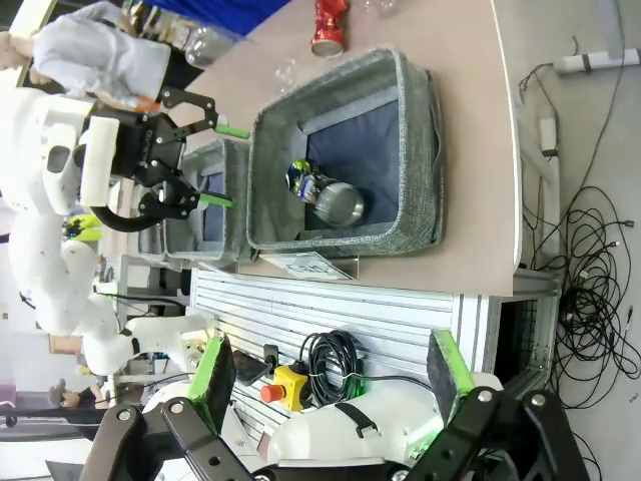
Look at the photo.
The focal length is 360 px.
Q: Find the depth of the yellow box at <282, 383>.
A: Its depth is about 28.3 in.
Q: I need to know: is pixel <146, 254> nearer the camera than pixel <275, 222> is?
A: No.
Q: i need the depth for pixel <61, 389>
A: 88.5 in, roughly.
Q: Is the distance from the camera to pixel <590, 301> greater than the distance to pixel <341, 246>?
A: Yes.
Q: I need to know if pixel <437, 204> is closer than 26 in to the camera.
A: Yes.
Q: Range to pixel <464, 81>?
A: Roughly 15.0 in from the viewpoint.
Q: For the log: distance between pixel <275, 222> and the yellow box at <282, 383>?
A: Straight line: 13.8 in.
